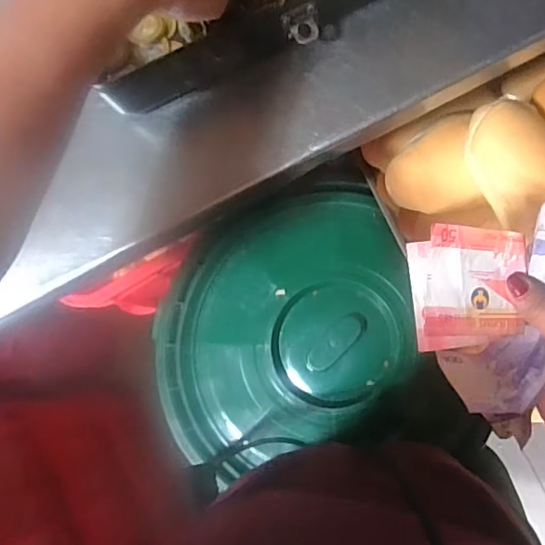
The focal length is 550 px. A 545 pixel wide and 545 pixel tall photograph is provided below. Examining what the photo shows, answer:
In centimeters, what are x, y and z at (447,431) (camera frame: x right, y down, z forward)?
(21.5, 19.1, 63.7)

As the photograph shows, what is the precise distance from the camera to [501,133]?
0.421 metres

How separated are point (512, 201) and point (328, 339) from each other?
336mm

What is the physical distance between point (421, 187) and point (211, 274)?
327mm

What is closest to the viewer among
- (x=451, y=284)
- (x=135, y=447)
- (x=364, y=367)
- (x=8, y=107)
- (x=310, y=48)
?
(x=8, y=107)

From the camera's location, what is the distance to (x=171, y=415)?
0.716 metres

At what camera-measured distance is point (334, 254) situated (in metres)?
0.710

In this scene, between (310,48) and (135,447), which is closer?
(310,48)

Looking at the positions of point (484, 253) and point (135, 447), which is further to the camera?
point (135, 447)

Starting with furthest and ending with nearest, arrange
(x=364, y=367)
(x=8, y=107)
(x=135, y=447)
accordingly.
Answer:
(x=135, y=447) > (x=364, y=367) > (x=8, y=107)

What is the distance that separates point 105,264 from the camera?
44.8cm

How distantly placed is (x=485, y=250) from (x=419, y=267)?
1.77 inches

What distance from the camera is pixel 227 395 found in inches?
27.99

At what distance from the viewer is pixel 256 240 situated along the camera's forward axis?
2.386 feet

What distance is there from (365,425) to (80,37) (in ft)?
1.768

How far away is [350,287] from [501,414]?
15.24 inches

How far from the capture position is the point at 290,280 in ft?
2.354

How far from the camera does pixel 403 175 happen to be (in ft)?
1.631

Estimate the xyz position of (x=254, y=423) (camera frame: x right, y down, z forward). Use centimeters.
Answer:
(-1.1, 18.4, 70.0)

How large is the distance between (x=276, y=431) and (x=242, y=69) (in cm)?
44.2

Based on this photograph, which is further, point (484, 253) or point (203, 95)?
point (203, 95)

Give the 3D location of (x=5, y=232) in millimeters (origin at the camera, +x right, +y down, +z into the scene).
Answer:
(-117, -19, 287)

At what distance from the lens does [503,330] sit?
324 millimetres
